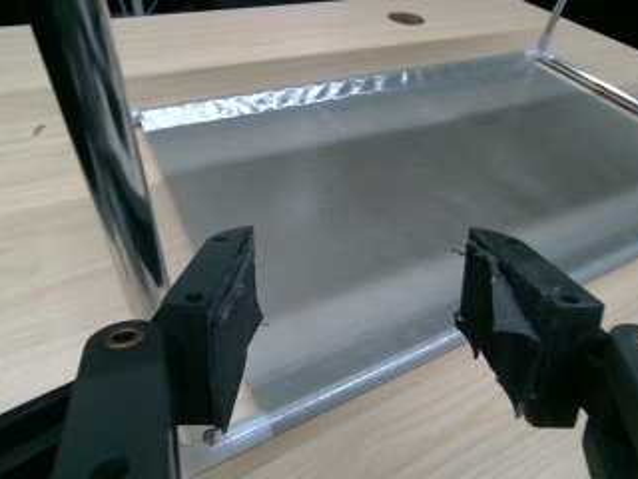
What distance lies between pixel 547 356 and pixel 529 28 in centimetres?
66.0

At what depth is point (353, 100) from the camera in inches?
15.35

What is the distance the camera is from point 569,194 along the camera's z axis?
1.049ft

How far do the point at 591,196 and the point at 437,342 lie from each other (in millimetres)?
193

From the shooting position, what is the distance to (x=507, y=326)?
0.079m

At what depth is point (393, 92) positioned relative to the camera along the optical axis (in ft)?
1.346

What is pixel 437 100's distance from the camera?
0.405 m

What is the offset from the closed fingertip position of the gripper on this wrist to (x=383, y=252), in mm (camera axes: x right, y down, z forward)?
(28, 6, 150)

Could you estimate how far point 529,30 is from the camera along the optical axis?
586 mm

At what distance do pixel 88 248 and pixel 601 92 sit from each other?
0.509m

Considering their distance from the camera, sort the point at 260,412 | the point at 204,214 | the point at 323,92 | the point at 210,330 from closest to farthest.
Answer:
1. the point at 210,330
2. the point at 260,412
3. the point at 204,214
4. the point at 323,92

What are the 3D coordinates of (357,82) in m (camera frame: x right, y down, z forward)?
(0.037, -0.149, 0.413)

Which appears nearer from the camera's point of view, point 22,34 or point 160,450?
point 160,450

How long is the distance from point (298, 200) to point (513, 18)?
20.90 inches

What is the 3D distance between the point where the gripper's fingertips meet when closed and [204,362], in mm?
53

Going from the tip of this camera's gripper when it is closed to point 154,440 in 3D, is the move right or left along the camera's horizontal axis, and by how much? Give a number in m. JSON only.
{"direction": "left", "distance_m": 0.030}

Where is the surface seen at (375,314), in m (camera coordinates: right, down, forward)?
(0.030, 0.040, 0.230)

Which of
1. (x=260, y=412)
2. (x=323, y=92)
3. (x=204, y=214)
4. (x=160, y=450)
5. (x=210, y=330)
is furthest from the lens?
(x=323, y=92)

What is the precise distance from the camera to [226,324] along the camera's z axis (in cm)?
7.7

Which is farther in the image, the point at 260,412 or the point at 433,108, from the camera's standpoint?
the point at 433,108

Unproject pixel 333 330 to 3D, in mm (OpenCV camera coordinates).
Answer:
(8, 46, 221)

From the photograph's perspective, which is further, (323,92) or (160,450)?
(323,92)

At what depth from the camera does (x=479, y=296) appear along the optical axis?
3.77 inches

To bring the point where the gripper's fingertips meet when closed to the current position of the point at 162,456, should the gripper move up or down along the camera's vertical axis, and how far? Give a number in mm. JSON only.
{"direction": "down", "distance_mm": 22}

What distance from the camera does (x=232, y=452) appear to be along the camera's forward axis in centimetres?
17.7

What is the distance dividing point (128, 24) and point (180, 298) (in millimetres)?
512

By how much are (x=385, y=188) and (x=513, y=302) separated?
8.97 inches
